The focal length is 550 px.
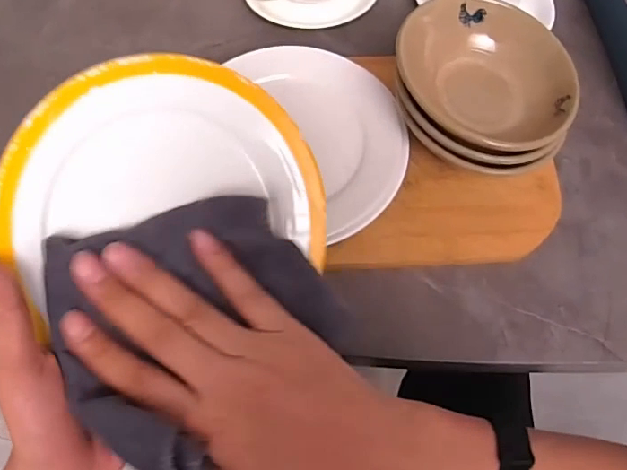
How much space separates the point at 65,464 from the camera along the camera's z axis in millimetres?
240

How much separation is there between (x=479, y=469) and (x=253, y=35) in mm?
411

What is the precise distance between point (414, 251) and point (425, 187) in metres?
0.05

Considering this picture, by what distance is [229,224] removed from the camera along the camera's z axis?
28.5 cm

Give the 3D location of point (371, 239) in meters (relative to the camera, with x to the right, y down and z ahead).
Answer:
(0.041, 0.004, 0.392)

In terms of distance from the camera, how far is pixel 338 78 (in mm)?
406

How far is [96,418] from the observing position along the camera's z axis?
0.759 ft

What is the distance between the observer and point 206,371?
25.6 cm

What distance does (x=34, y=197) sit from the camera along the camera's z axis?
0.25 meters

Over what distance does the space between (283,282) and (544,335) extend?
210mm

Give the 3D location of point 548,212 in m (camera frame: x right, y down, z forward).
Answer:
(0.183, -0.015, 0.402)

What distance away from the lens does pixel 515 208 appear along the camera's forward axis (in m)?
0.40

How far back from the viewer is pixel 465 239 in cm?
39.3

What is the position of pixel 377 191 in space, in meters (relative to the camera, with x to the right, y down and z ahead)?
(0.046, -0.030, 0.392)

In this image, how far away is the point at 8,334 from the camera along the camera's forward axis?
0.22 m
